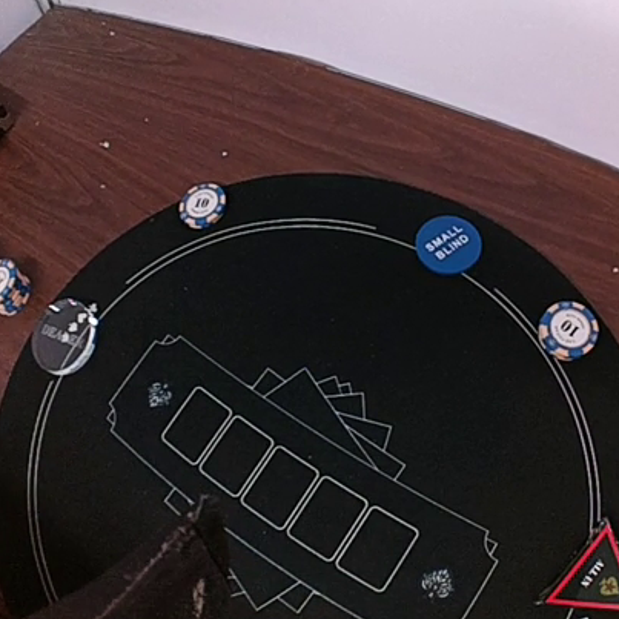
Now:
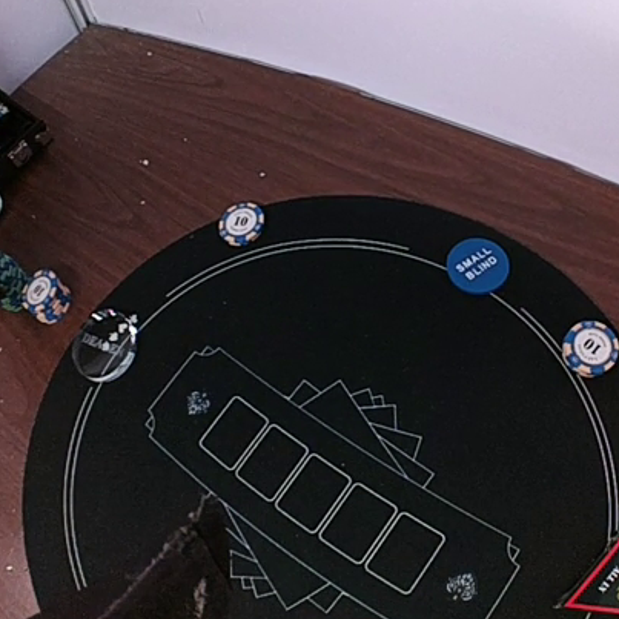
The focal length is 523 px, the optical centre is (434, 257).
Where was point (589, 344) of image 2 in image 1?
[566, 326]
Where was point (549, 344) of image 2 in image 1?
[524, 327]
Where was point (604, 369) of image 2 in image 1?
[582, 352]
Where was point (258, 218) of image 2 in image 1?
[220, 199]
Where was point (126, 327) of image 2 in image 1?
[86, 317]
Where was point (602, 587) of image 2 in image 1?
[585, 581]
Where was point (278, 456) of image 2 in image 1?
[243, 450]
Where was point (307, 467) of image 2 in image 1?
[273, 460]
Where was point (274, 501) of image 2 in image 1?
[239, 497]
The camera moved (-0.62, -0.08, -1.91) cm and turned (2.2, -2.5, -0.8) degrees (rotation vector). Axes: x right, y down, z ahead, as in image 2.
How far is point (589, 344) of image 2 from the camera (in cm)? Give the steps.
Match in image 1: (566, 326)
Lens distortion: small
Without the rotation = (566, 326) rotated by (-2.2, 2.5, 0.8) degrees = (590, 350)
Shift in y = 350 - 344 = 6 px, too small to triangulate
Depth ≈ 35.3 cm
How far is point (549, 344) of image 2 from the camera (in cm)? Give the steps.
Match in image 1: (524, 327)
Lens distortion: small
Without the rotation = (524, 327) rotated by (-2.2, 2.5, 0.8) degrees = (547, 350)
Shift in y = 350 - 344 = 6 px, too small to triangulate
Depth ≈ 36.6 cm
